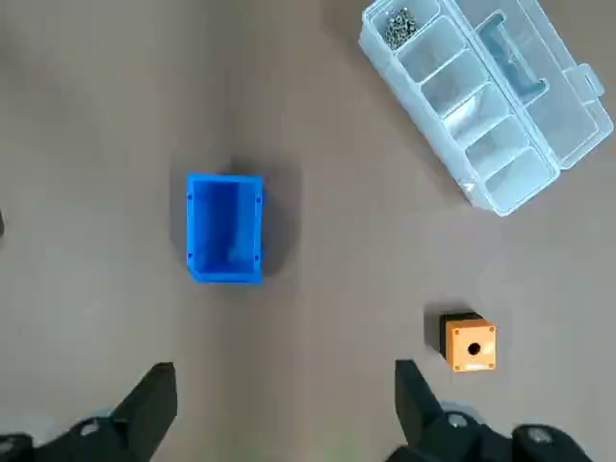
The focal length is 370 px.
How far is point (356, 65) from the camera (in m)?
0.605
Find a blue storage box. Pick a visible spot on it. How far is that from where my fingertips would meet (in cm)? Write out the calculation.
Where the fingertips would meet: at (288, 363), depth ≈ 15.6 cm
Blue storage box: at (223, 202), depth ≈ 63.2 cm
Ahead = object depth − fingertip depth = 63.2 − 15.6 = 47.6 cm
Right of the fingertips ≈ -13.6 cm
Down from the fingertips ≈ -10.6 cm
Distance = √(ahead² + right² + down²) = √(47.6² + (-13.6)² + (-10.6)²) = 50.6 cm
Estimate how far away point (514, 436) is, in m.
0.096
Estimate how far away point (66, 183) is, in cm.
62.9
